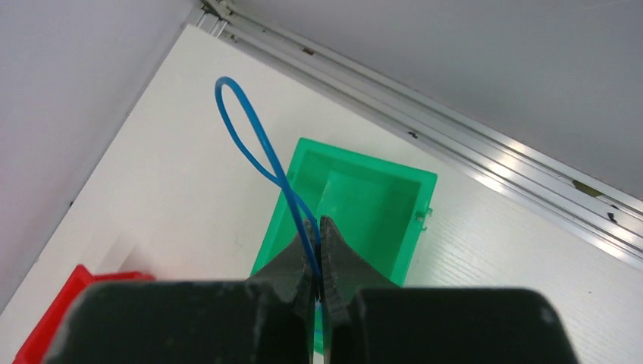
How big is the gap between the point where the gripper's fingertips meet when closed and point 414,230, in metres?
0.14

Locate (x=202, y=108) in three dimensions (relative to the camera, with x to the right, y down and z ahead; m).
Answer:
(-0.155, -0.098, 0.440)

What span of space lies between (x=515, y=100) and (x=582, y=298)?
179mm

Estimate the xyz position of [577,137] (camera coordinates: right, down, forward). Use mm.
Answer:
(214, -35, 262)

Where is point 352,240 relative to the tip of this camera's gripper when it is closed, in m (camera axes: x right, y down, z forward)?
(0.038, 0.044, 0.190)

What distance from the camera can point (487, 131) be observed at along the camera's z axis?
0.34 m

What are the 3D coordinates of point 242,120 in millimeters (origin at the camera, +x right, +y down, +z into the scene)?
(-96, -78, 417)

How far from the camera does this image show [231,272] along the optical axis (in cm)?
37.4

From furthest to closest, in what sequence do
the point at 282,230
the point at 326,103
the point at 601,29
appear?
the point at 326,103 > the point at 282,230 > the point at 601,29

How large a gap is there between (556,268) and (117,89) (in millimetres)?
562

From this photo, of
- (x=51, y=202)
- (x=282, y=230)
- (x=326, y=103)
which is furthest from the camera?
(x=51, y=202)

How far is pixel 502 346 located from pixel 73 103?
52.6 cm

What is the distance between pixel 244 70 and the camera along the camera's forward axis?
436mm

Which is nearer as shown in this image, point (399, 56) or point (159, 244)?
point (399, 56)

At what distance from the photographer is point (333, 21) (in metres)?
0.34

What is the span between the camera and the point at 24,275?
0.48 metres

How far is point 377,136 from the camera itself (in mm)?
362

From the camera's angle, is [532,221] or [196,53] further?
[196,53]

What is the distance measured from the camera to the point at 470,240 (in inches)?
12.14

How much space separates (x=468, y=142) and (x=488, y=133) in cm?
2.1

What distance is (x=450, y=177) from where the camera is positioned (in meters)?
0.33

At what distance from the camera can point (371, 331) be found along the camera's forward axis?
29 mm

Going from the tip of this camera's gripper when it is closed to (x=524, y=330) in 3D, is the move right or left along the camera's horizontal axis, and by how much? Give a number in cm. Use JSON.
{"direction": "right", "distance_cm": 2.0}

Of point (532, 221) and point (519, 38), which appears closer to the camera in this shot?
point (519, 38)

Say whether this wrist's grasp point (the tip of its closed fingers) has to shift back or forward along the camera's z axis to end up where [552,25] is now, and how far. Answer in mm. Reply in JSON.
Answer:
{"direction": "forward", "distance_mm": 31}

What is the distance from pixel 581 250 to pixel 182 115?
0.47 metres

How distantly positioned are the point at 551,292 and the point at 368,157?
0.662 feet
